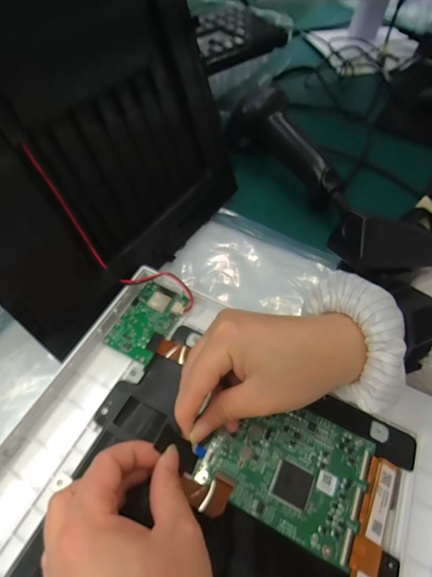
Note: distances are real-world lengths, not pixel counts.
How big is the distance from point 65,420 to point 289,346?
0.508 feet

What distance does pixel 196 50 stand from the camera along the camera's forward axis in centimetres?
27.8

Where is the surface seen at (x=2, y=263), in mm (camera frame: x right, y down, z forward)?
(-122, -14, 187)

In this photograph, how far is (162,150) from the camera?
31.2 cm

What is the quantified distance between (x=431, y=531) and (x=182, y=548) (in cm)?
15.4

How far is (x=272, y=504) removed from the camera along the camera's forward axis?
188 mm

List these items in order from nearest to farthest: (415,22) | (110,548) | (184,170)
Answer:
(110,548)
(184,170)
(415,22)

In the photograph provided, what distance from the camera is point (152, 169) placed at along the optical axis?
0.324 metres

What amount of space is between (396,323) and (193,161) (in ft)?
0.751

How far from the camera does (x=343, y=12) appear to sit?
58.8cm

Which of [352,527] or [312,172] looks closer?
[352,527]

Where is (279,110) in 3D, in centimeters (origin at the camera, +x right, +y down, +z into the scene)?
(6.9, -19.2, 35.4)

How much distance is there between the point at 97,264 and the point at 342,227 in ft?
0.553

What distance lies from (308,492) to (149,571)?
4.10 inches

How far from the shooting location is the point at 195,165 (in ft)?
1.027

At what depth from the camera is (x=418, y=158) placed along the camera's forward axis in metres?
0.427

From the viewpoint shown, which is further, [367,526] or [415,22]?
[415,22]

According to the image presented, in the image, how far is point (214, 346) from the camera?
17.5 cm

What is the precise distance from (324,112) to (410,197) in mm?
180

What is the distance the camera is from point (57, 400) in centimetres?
22.1

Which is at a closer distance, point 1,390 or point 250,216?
point 1,390

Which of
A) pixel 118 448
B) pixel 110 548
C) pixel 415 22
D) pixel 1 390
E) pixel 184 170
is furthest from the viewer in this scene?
pixel 415 22

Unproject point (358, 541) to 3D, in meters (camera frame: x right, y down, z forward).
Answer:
(0.079, 0.139, 0.180)
